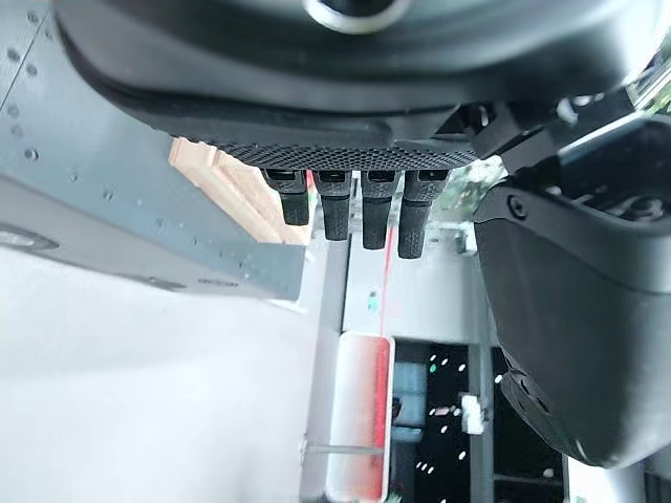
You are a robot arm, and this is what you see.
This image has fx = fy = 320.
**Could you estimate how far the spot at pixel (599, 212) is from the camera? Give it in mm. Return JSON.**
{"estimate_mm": 60}

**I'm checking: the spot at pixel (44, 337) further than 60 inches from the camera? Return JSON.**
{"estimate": false}

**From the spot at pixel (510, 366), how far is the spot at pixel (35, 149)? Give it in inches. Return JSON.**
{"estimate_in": 15.9}

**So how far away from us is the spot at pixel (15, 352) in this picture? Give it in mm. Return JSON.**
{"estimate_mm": 649}

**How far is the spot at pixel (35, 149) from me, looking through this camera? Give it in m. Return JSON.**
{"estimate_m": 0.283}

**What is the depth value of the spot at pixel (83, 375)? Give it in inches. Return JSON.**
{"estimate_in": 31.5}

